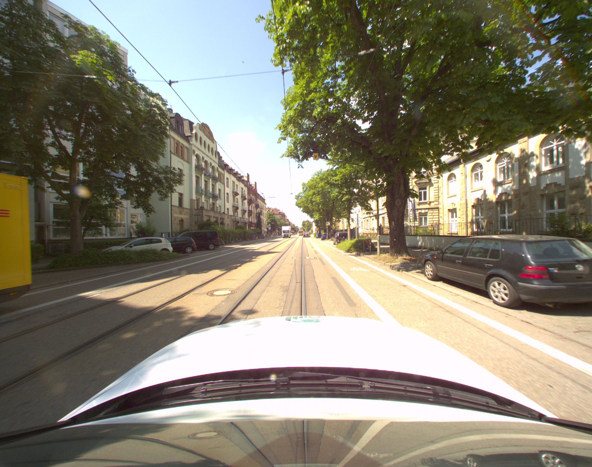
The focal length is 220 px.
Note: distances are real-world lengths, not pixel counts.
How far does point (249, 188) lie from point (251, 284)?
225 ft

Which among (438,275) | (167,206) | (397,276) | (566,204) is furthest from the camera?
(167,206)

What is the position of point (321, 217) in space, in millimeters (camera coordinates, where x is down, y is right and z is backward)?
(-3275, 4617, -49195)

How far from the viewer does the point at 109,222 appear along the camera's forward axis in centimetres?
2085

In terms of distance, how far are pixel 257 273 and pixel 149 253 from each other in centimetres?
906

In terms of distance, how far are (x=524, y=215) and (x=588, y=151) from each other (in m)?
4.43

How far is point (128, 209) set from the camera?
72.6ft

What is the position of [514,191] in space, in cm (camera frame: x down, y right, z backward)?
(-278, 1501, -1549)

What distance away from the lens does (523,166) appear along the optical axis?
48.5ft

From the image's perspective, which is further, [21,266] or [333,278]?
[333,278]

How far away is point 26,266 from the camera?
4.68 m

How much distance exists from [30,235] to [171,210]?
1062 inches

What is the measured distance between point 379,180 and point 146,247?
51.4 feet

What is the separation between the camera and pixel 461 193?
2068 cm

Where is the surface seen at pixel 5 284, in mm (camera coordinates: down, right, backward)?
(1007, -5782, -4344)

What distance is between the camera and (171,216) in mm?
29190

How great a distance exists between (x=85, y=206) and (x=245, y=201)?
55.5 m

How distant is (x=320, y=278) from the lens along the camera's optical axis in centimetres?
742

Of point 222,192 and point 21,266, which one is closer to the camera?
point 21,266

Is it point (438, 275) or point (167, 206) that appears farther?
point (167, 206)

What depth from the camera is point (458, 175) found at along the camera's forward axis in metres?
21.0

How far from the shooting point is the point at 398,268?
9132 mm

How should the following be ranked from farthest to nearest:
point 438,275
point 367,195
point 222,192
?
point 222,192 > point 367,195 > point 438,275
